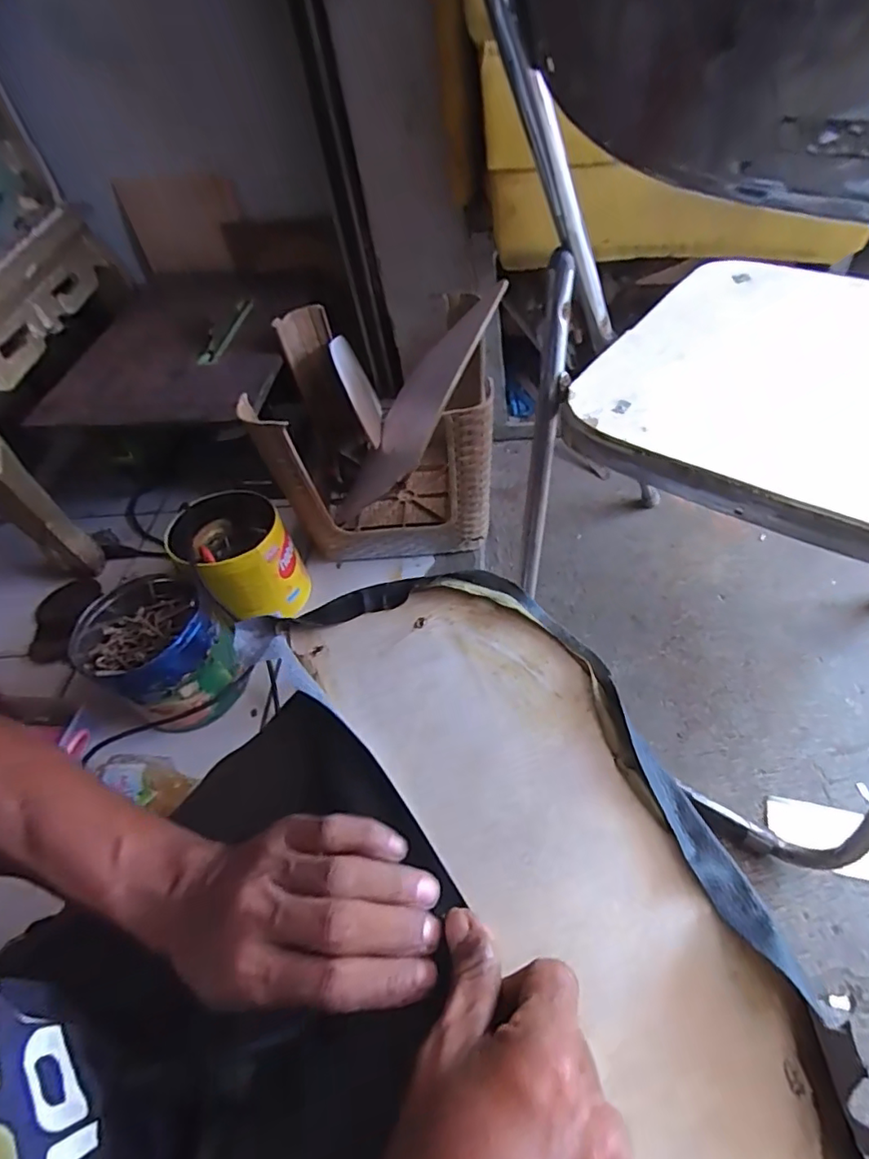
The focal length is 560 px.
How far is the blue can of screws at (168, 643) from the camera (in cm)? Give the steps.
Edges: (96, 600), (238, 698)
Physical size ≈ 22.6 cm
Size in the image = √((238 − 96)² + (698 − 600)²) = 173 px
Depth = focal length × physical size / size in the image = 560 × 22.6 / 173 = 73.2 cm
